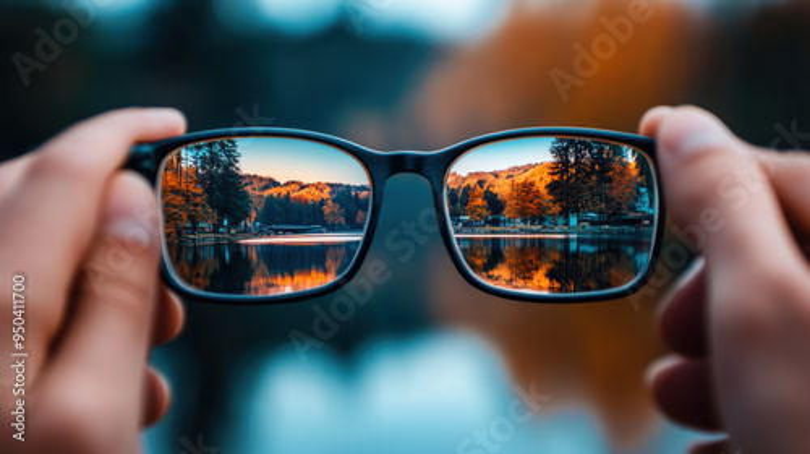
the eyeglasses size along longest axis ... 12.8 cm
the right eyeglass lens located at <553, 214> breadth ... 5.4 cm
the left eyeglass lens located at <261, 214> width (real) ... 5.2 cm
the black eyeglass frame length estimate ... 14.3 cm
